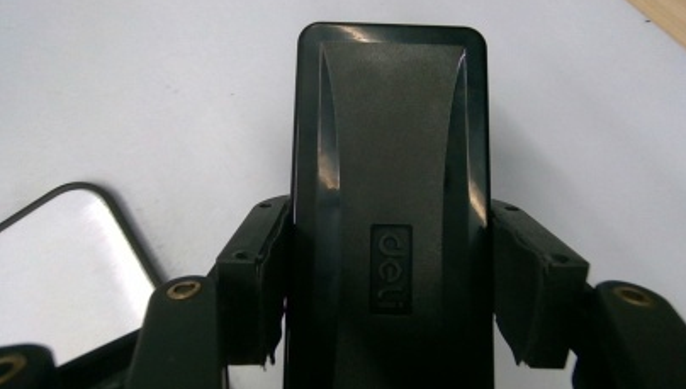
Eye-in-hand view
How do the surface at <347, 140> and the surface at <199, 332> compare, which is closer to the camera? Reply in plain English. Going with the surface at <199, 332>.
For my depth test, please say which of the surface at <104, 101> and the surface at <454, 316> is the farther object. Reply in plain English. The surface at <104, 101> lies farther out.
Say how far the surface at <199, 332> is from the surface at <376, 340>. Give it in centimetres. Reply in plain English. Close to 4 cm.
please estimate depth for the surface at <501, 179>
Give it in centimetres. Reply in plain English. It's 16 cm away.
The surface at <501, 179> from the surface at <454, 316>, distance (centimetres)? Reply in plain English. roughly 10 cm
